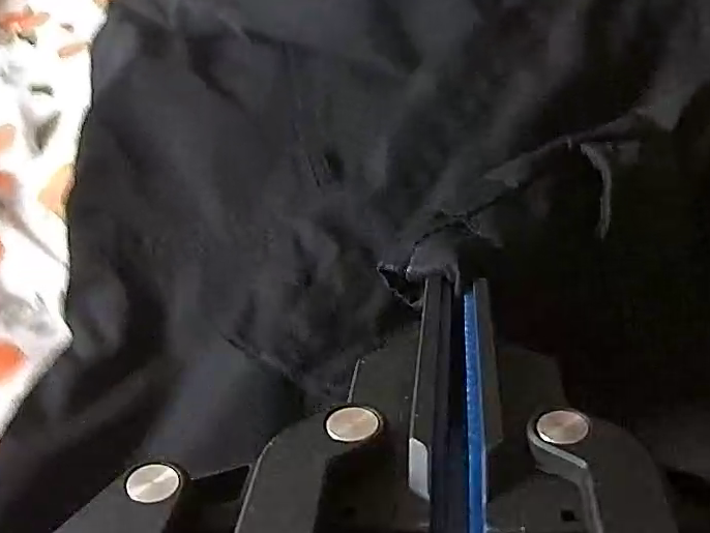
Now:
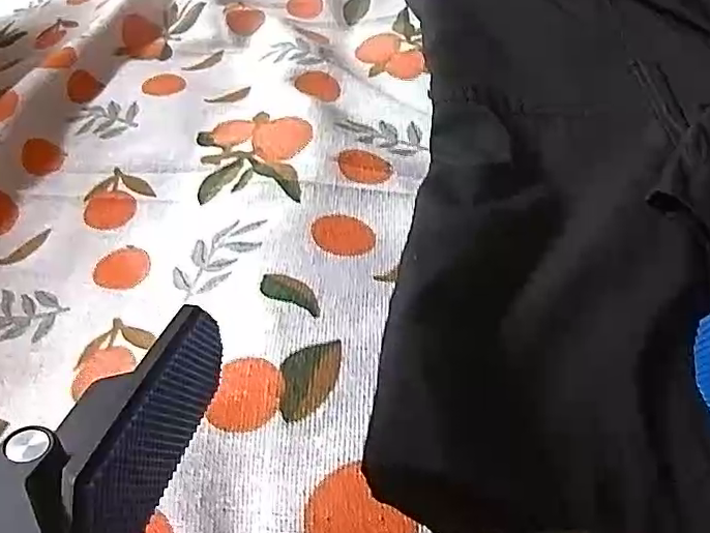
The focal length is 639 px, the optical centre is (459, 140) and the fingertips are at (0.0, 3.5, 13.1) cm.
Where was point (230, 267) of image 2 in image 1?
out of view
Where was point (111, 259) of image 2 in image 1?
out of view
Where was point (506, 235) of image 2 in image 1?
[76, 463]
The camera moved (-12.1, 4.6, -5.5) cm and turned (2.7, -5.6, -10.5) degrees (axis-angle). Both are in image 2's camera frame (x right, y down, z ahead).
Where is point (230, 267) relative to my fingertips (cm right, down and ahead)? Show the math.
Match in image 1: out of view, so can't triangulate
Depth by eye ~ 18.4 cm
Right of the camera ~ -7.0 cm
Down from the camera ~ 3.9 cm
Offset = (right, down, depth) - fingertips = (-7.0, 3.9, 18.4) - (0.0, 3.5, 13.1) = (-7.0, 0.4, 5.3) cm
Between the fingers? no
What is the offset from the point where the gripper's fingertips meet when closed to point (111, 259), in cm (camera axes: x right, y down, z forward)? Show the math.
Match in image 1: out of view, so can't triangulate
Depth by eye ~ 19.0 cm
Right of the camera ~ -11.8 cm
Down from the camera ~ 4.0 cm
Offset = (right, down, depth) - fingertips = (-11.8, 4.0, 19.0) - (0.0, 3.5, 13.1) = (-11.8, 0.5, 5.9) cm
Between the fingers? no
